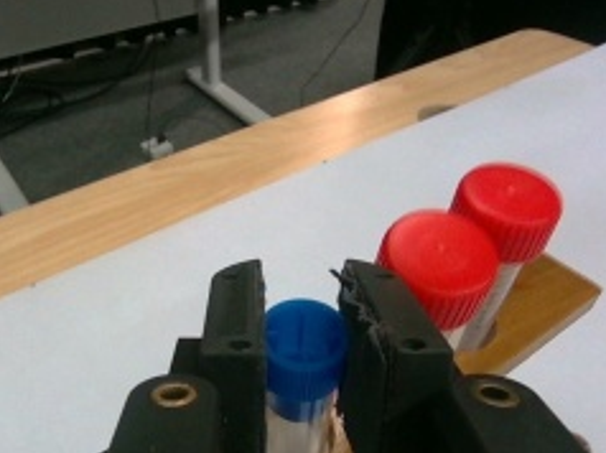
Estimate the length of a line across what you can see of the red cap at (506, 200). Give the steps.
Actual size ~ 2.1 cm
Opposite edges: (473, 167), (547, 241)
Size in pixels = sqrt((547 - 473)**2 + (241 - 167)**2) = 105 px
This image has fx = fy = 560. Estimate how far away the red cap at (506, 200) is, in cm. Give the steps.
Distance = focal length * actual size / size in pixels = 560 * 2.1 / 105 = 11.2 cm
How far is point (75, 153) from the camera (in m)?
1.56
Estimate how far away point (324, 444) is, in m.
0.10
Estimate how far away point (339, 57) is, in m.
2.04
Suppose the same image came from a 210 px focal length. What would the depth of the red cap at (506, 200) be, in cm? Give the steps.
Distance = focal length * actual size / size in pixels = 210 * 2.1 / 105 = 4.2 cm
